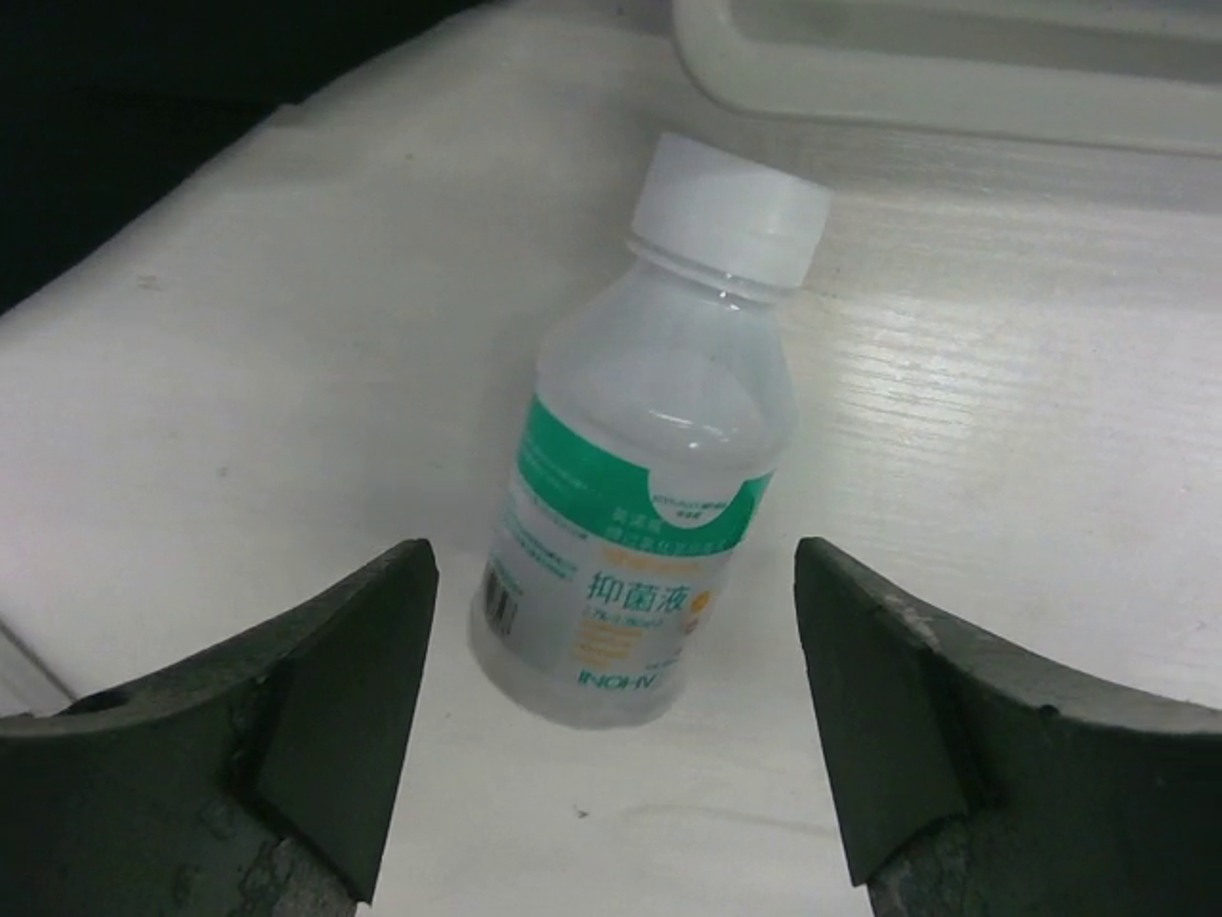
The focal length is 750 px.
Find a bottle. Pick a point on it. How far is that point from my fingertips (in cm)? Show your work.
Where the fingertips would meet: at (610, 553), depth ≈ 14.9 cm
Bottle: at (659, 421), depth ≈ 11.2 cm
Forward = object depth − fingertip depth = 11.2 − 14.9 = -3.7 cm
Right of the fingertips ≈ 0.8 cm
Down from the fingertips ≈ -2.5 cm
Straight-line distance = √(forward² + right² + down²) = √((-3.7)² + 0.8² + (-2.5)²) = 4.5 cm
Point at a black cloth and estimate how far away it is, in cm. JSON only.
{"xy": [125, 94], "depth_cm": 12.3}
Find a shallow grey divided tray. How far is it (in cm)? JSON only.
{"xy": [863, 75], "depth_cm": 8.6}
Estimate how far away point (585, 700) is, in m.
0.13
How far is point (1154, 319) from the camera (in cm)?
14.1
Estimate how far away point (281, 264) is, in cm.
14.8
